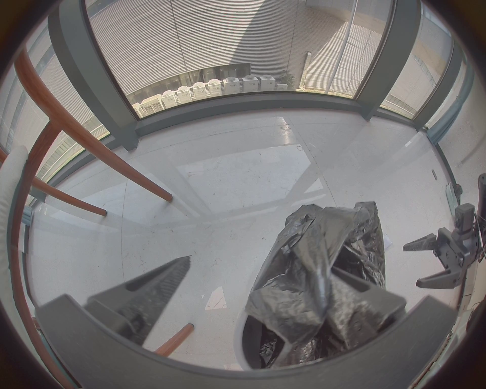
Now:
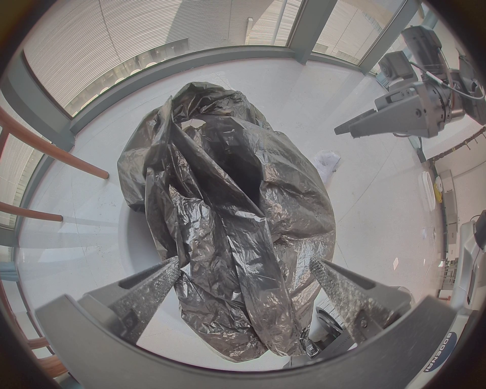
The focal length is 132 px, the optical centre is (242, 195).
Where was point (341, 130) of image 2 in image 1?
[407, 248]
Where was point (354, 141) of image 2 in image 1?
[402, 215]
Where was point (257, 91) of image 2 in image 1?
[327, 150]
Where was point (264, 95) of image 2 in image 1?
[333, 157]
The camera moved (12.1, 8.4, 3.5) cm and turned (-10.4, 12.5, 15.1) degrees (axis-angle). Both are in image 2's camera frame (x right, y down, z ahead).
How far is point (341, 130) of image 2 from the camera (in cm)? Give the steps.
Same point in image 1: (407, 248)
Lens distortion: too large to triangulate
Depth: about 14.9 cm
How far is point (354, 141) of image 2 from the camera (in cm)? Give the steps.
Same point in image 1: (402, 215)
Lens distortion: too large to triangulate
Depth: about 49.5 cm
